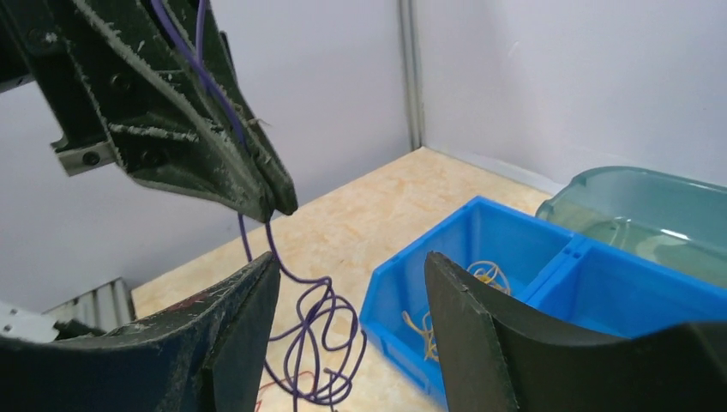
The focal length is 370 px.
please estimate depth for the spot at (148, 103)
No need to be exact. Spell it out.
six inches
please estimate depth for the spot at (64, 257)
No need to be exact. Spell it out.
twenty-four inches
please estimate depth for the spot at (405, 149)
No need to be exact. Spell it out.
thirty-nine inches
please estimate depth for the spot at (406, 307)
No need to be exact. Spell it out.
nineteen inches
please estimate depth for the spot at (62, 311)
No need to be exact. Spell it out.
twenty-five inches
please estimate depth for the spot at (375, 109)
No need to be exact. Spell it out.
thirty-four inches
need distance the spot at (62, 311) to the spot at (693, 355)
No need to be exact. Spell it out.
thirty-two inches
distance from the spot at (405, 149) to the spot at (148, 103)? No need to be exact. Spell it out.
thirty-four inches
